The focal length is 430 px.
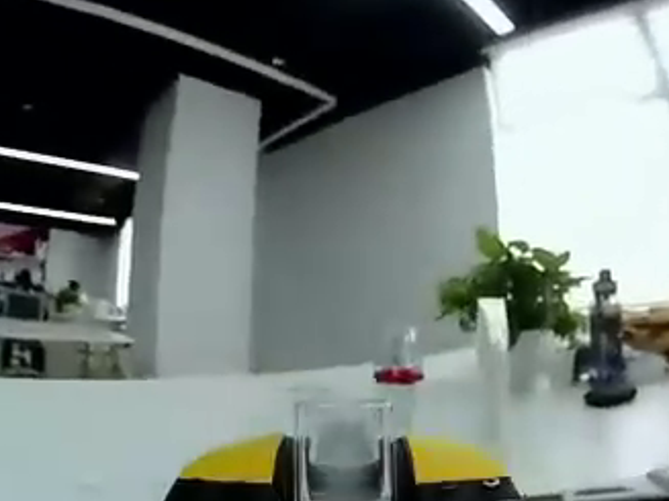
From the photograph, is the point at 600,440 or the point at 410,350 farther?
the point at 600,440

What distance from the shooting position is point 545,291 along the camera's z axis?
0.887 m

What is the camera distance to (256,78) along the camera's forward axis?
3027mm

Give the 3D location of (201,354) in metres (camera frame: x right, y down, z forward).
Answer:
(-0.852, 0.674, 2.648)

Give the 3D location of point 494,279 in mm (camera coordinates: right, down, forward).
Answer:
(357, 65, 926)

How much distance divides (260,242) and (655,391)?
3733 mm

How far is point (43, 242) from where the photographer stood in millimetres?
4187

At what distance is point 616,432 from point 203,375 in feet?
8.360

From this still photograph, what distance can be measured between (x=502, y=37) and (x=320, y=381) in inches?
96.10

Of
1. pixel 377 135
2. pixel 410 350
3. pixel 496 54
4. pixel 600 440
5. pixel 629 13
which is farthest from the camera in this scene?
pixel 377 135

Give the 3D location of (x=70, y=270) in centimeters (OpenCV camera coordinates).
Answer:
(-300.6, 25.0, 429.7)

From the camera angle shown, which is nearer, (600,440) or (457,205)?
(600,440)

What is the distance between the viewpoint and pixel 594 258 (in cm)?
196.2

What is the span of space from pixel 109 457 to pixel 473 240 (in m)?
2.343

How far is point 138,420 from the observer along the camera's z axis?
1.944 ft

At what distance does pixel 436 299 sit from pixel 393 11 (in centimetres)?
180.8

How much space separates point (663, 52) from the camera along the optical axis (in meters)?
1.690

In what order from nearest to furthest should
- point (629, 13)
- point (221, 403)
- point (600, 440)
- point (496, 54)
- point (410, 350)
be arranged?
1. point (410, 350)
2. point (600, 440)
3. point (221, 403)
4. point (629, 13)
5. point (496, 54)

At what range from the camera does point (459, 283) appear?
1.025 meters

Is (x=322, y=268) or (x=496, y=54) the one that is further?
(x=322, y=268)

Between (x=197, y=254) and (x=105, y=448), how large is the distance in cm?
236.3

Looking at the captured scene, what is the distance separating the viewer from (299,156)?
3.840 meters

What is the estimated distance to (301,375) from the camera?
1.210m
